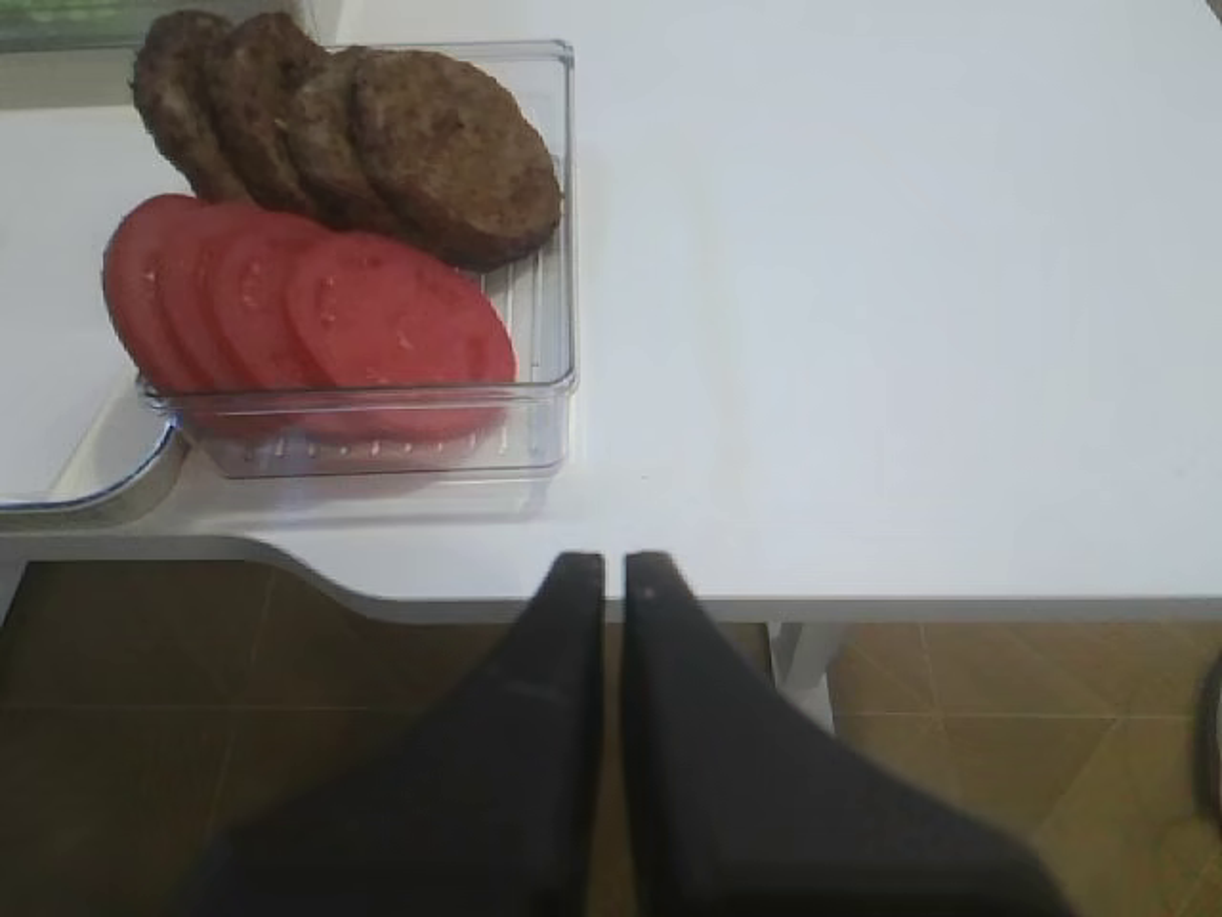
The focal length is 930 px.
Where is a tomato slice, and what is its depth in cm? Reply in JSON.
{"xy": [134, 253], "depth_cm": 28.8}
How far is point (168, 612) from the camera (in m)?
1.160
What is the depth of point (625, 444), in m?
0.332
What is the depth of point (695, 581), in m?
0.299
